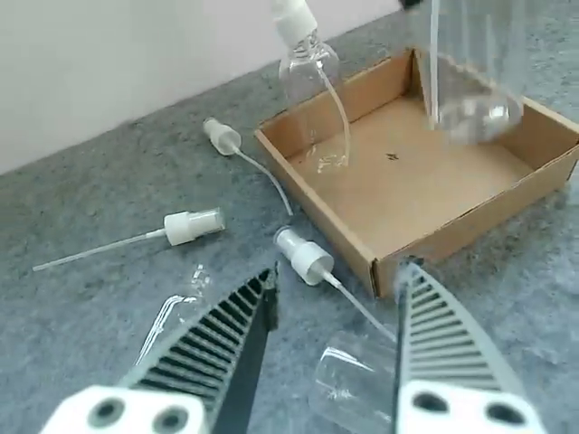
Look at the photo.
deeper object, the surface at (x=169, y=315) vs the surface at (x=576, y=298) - The surface at (x=169, y=315)
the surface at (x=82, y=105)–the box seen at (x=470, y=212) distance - 373 millimeters
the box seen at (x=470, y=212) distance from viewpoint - 220 millimeters
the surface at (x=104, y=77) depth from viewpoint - 398 millimeters
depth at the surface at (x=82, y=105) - 408 millimeters
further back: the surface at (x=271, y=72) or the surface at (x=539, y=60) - The surface at (x=271, y=72)
